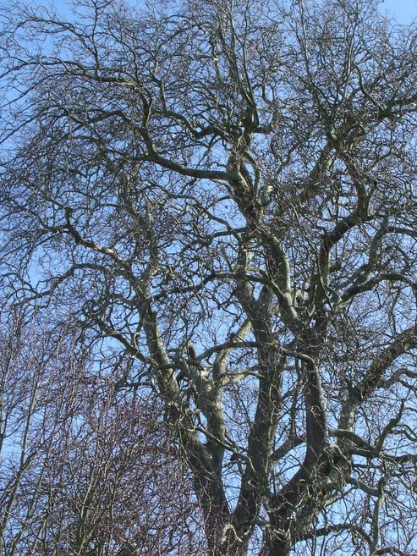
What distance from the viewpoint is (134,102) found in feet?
34.0

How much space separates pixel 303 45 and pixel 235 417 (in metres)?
3.69

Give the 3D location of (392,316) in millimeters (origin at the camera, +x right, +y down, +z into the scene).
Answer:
(1623, 335, 9076)

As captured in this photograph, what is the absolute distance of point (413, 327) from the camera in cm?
922

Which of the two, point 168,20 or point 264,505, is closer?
point 264,505

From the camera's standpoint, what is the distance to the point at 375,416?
8821mm

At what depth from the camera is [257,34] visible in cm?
1077

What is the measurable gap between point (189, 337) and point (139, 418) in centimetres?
146

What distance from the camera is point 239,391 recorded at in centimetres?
924

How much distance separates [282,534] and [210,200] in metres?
3.51

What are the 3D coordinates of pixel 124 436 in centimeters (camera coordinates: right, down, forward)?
(-64, 120, 785)

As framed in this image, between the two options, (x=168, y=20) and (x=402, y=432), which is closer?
(x=402, y=432)

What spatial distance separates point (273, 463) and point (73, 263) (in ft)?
9.17

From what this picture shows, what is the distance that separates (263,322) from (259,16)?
130 inches

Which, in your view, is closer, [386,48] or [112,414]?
[112,414]

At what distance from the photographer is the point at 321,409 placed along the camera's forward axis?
28.9ft

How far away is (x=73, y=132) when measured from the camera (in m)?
10.3

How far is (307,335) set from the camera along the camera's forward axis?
9.19 metres

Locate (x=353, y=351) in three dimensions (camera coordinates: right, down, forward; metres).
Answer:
(1.22, 0.62, 8.72)

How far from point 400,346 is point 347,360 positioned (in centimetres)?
66

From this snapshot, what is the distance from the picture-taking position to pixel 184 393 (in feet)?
31.6
